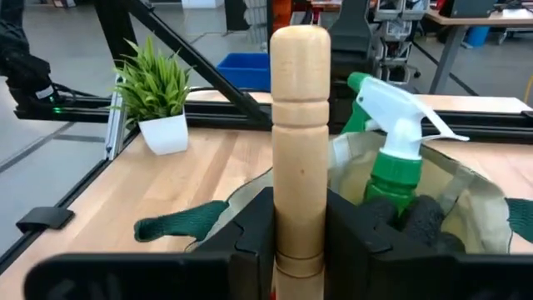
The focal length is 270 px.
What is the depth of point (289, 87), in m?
0.077
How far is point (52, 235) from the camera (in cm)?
31.3
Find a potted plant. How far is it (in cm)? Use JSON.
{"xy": [152, 87], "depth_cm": 36.0}
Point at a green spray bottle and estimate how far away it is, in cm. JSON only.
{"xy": [389, 109], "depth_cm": 18.9}
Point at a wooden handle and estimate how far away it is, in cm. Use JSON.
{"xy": [301, 44], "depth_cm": 7.3}
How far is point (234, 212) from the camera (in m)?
0.156
